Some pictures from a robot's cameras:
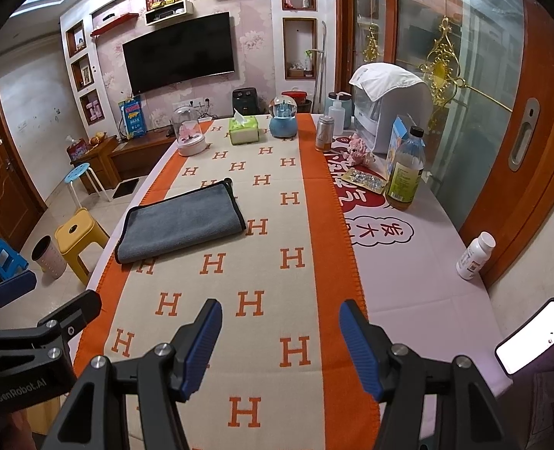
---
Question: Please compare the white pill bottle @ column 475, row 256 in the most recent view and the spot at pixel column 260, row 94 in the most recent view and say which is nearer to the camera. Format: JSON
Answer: {"estimate": "white pill bottle @ column 475, row 256 in the most recent view"}

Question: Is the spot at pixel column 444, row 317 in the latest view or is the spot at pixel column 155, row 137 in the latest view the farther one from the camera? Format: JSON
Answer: {"estimate": "spot at pixel column 155, row 137 in the latest view"}

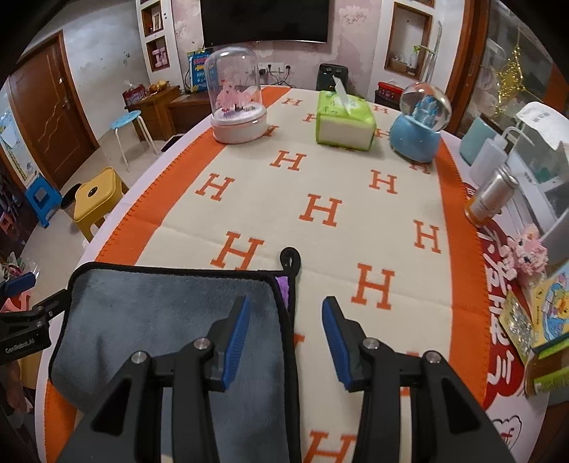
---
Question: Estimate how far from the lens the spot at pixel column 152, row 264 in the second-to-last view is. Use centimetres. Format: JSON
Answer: {"estimate_cm": 42.7}

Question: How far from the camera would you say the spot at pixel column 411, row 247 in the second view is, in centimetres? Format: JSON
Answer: {"estimate_cm": 23.4}

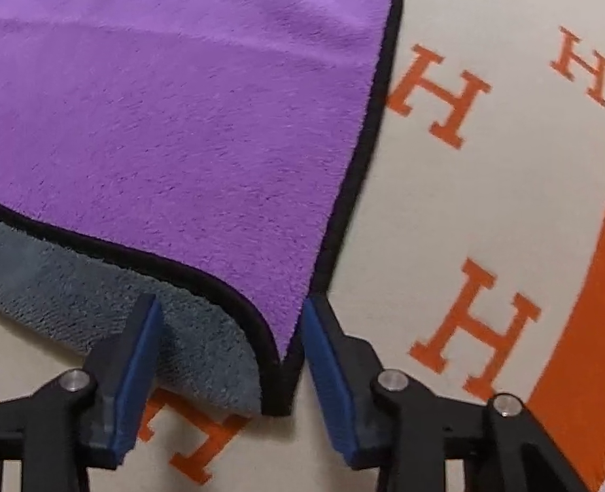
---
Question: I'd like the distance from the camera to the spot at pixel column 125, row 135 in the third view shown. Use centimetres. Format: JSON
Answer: {"estimate_cm": 16.0}

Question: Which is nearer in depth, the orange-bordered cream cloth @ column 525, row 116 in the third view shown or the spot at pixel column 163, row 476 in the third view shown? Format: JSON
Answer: {"estimate": "spot at pixel column 163, row 476 in the third view shown"}

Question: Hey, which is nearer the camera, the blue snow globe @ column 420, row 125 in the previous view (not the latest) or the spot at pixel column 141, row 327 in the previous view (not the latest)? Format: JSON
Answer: {"estimate": "spot at pixel column 141, row 327 in the previous view (not the latest)"}

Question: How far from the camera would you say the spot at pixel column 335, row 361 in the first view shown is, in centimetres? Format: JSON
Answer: {"estimate_cm": 28.7}

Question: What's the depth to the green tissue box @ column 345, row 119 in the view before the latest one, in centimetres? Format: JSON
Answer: {"estimate_cm": 29.7}

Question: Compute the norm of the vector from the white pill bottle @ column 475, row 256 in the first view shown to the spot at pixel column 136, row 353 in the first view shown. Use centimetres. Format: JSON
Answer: {"estimate_cm": 62.5}

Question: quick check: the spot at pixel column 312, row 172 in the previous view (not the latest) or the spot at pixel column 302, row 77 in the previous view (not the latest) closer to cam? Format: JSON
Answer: {"estimate": "spot at pixel column 312, row 172 in the previous view (not the latest)"}

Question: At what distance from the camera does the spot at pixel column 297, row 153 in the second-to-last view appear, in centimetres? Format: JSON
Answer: {"estimate_cm": 32.7}

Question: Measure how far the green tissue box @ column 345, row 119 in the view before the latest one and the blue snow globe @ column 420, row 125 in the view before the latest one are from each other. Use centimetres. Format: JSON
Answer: {"estimate_cm": 13.6}

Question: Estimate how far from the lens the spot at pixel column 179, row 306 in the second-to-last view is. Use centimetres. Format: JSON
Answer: {"estimate_cm": 18.2}

